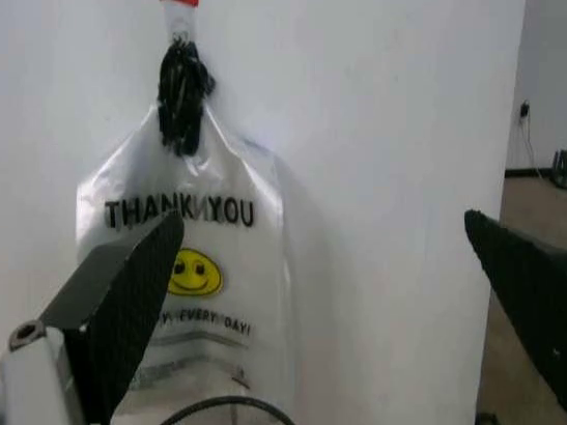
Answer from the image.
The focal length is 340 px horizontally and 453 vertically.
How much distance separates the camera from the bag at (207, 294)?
~54.5 cm

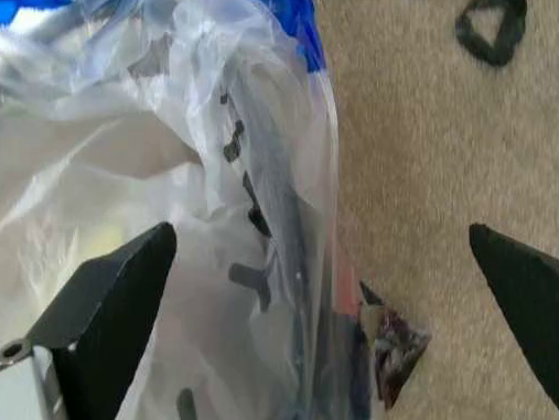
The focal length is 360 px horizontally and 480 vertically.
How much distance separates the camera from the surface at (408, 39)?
~39.4 cm

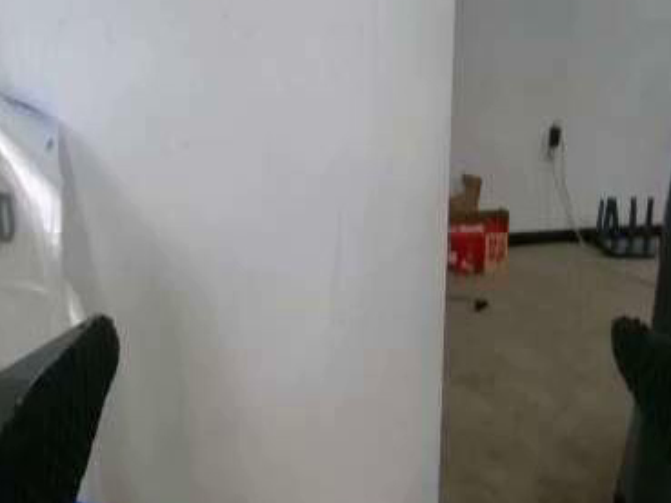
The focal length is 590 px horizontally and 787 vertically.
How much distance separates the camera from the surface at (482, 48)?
~279.4 cm

